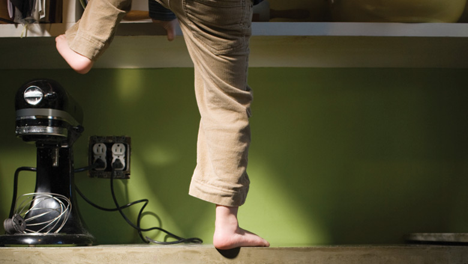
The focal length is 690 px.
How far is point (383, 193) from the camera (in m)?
1.741
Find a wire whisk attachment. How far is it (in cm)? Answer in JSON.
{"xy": [39, 213], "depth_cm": 146.5}
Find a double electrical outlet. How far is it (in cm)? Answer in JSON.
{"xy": [109, 157], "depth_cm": 174.0}
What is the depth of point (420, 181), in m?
1.744
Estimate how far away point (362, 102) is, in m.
1.768
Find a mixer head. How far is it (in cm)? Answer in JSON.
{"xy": [47, 113], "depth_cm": 142.0}
